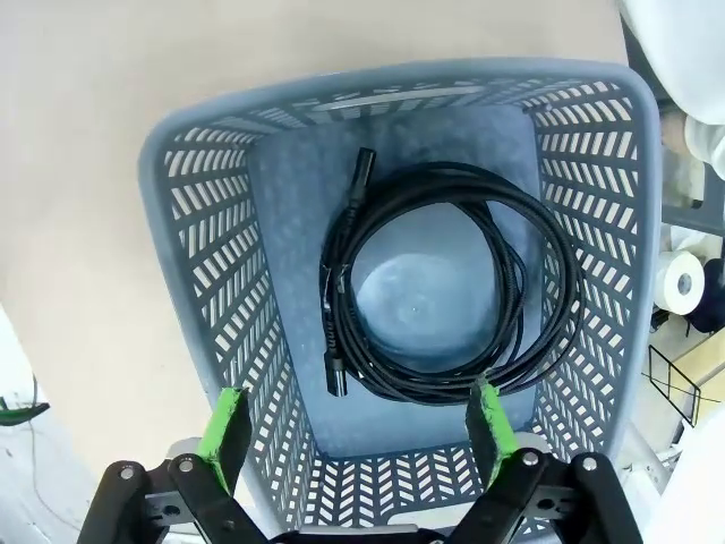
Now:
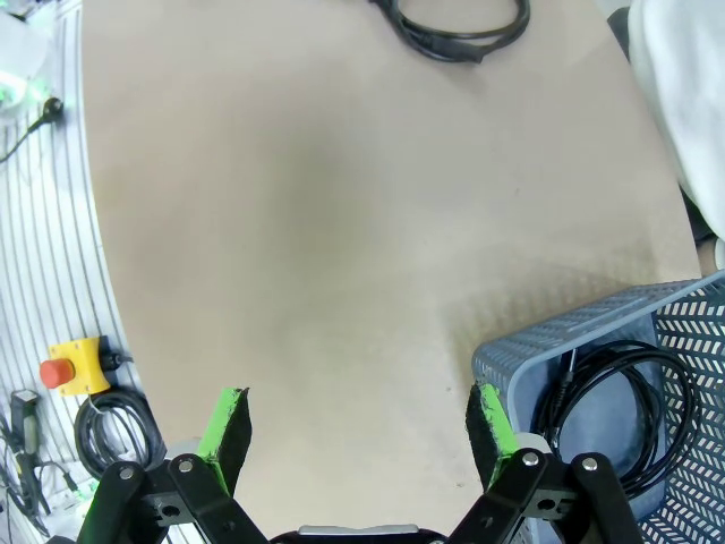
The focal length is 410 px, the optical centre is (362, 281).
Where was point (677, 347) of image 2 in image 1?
[559, 199]
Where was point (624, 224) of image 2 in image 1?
[506, 17]
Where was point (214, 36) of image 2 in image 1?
out of view
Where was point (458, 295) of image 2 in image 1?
[234, 71]
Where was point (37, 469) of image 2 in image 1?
out of view
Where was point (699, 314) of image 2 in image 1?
[589, 148]
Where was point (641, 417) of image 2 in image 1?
[500, 291]
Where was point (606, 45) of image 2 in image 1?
out of view
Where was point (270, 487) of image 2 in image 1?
[52, 290]
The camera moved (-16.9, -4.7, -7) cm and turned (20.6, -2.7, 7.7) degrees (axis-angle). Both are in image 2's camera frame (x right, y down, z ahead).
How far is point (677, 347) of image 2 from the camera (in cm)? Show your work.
Match in image 1: (559, 199)
Lens distortion: too large to triangulate
Depth: about 31.0 cm
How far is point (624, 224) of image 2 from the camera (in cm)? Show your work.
Match in image 1: (506, 17)
Lens distortion: too large to triangulate
Depth: about 34.9 cm
